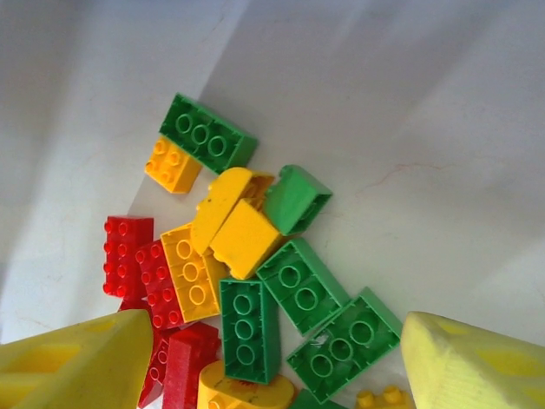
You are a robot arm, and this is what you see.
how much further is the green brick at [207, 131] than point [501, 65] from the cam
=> The green brick at [207, 131] is 2.0 in farther back.
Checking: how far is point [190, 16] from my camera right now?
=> The camera is 10.1 in from point [190, 16].
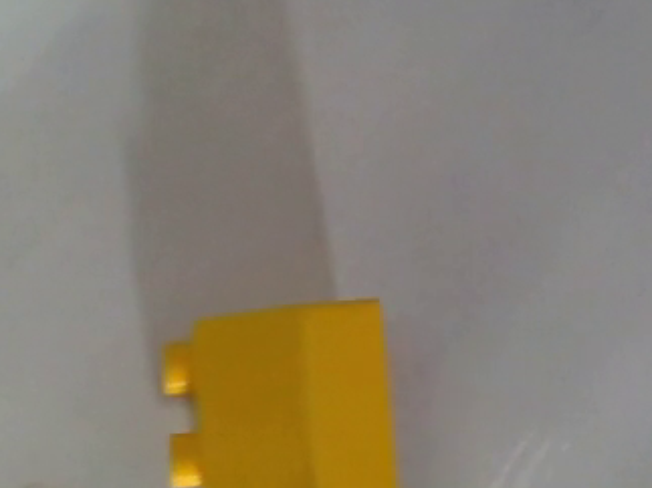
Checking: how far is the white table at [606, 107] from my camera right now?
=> The camera is 6.7 in from the white table at [606, 107].
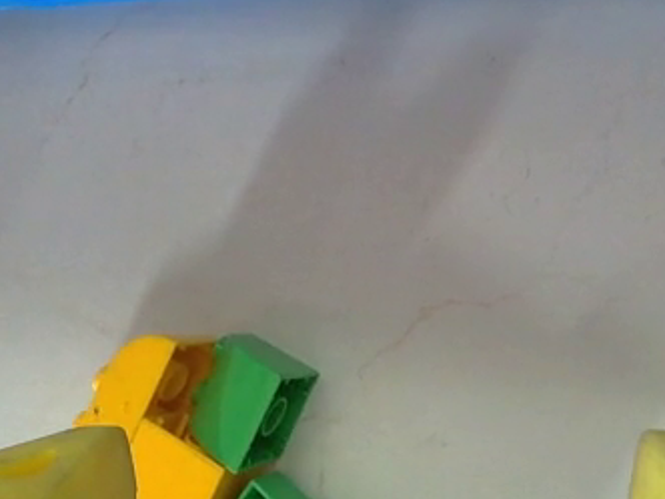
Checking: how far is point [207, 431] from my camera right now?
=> The camera is 9.6 in from point [207, 431].
